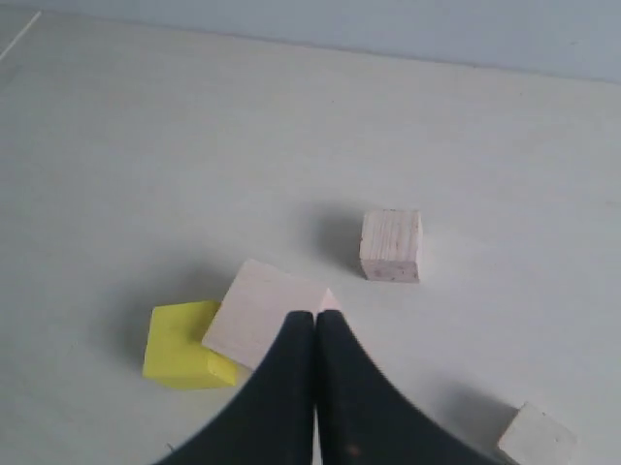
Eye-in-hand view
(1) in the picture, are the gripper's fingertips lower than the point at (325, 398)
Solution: No.
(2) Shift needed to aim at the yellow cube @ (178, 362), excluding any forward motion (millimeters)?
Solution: Needs 108 mm to the left and 184 mm down to point at the yellow cube @ (178, 362).
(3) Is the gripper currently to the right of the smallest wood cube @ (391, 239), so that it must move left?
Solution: no
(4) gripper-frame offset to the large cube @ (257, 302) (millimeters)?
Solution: In the gripper frame, the offset from the fingertips to the large cube @ (257, 302) is 40 mm to the left, 130 mm down and 238 mm forward.
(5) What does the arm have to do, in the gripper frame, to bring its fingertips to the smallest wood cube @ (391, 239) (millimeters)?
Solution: Using the gripper's own axes, the move from the fingertips to the smallest wood cube @ (391, 239) is 74 mm to the right, 94 mm down and 283 mm forward.
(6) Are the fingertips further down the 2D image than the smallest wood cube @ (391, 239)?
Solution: Yes.
